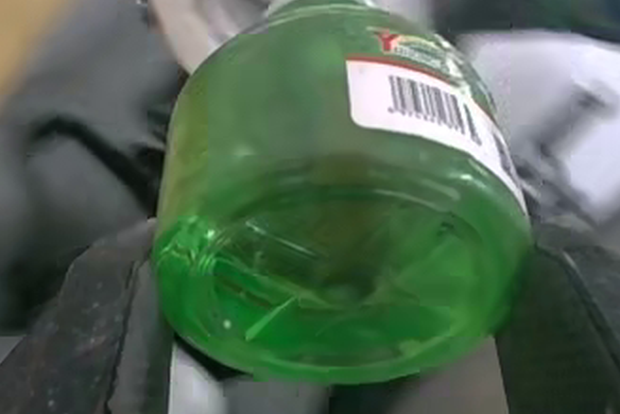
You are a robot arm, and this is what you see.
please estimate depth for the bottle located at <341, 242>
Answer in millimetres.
82 millimetres

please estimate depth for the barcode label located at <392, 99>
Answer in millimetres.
81 millimetres

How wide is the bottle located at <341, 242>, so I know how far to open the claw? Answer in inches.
1.6 inches

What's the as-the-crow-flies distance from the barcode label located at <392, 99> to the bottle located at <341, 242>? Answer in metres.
0.017 metres

